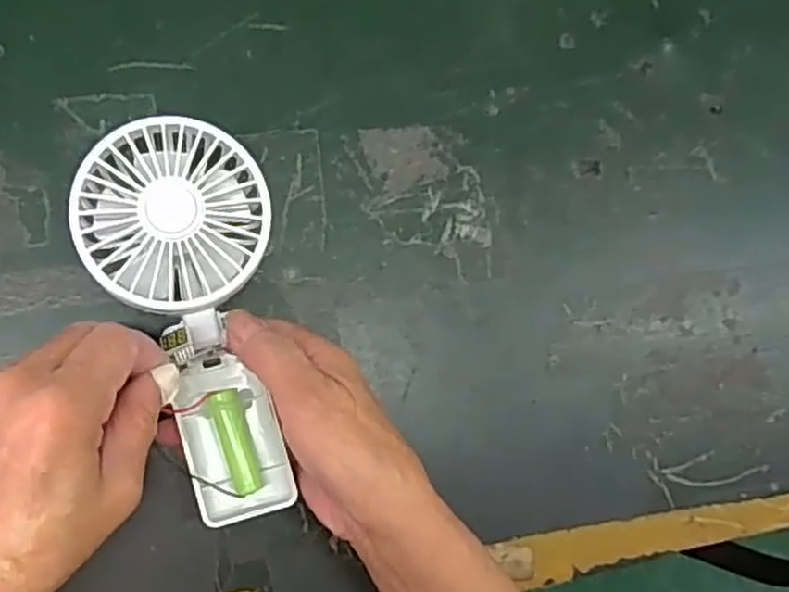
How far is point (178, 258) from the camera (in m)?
0.319
